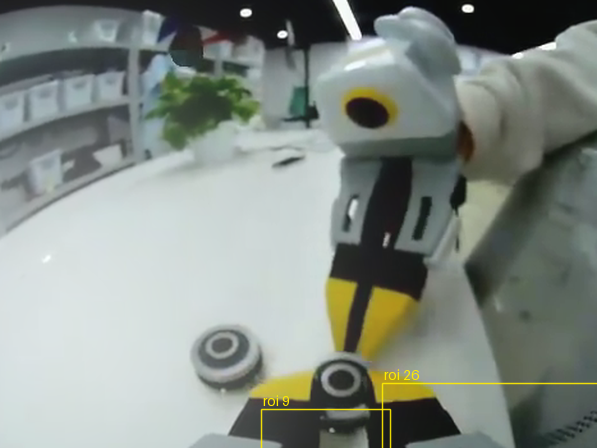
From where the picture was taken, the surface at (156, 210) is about 44.4 cm away.
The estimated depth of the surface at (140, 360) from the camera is 14.9 cm.
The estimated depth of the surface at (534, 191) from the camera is 17.9 cm.
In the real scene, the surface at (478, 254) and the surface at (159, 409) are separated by 29.9 cm, point to point.
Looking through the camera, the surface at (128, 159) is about 208.8 cm away.
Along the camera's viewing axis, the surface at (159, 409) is 11.6 cm out.
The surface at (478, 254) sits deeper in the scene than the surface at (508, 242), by 3.1 cm.
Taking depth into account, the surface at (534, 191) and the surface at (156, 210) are 54.1 cm apart.
